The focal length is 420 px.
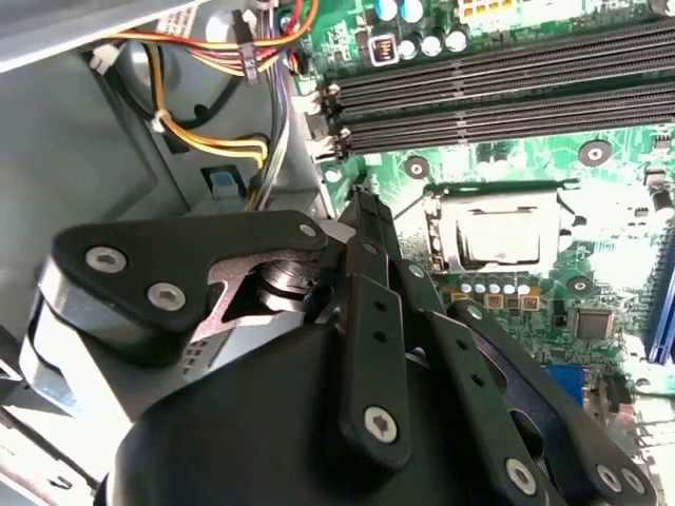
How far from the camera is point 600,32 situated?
5.74 inches

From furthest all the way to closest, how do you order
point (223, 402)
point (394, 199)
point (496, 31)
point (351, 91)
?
point (394, 199) > point (351, 91) > point (496, 31) > point (223, 402)

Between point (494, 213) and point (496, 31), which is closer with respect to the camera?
point (496, 31)

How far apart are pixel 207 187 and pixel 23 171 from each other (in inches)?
3.88

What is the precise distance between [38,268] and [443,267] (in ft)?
0.65

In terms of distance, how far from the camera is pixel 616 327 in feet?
0.74

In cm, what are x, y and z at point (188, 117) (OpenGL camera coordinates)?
(-8.3, 7.5, -23.3)

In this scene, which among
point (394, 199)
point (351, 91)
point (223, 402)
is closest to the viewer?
point (223, 402)

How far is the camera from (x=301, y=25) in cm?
15.7

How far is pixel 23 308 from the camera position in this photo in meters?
0.18

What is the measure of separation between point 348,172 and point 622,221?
130 mm

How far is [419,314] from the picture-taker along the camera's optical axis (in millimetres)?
105

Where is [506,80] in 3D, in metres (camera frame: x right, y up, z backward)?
(0.066, 0.066, -0.160)

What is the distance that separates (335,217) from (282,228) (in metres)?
0.12

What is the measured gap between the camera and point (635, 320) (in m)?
0.22

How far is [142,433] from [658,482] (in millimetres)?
272

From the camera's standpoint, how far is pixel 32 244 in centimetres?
18.4

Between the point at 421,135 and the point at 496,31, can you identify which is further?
the point at 421,135

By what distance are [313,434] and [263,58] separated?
141 millimetres

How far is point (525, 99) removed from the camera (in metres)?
0.17

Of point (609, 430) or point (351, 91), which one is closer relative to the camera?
point (351, 91)

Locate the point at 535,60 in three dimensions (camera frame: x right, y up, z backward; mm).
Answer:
(74, 70, -153)

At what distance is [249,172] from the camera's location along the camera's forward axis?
24.6 centimetres
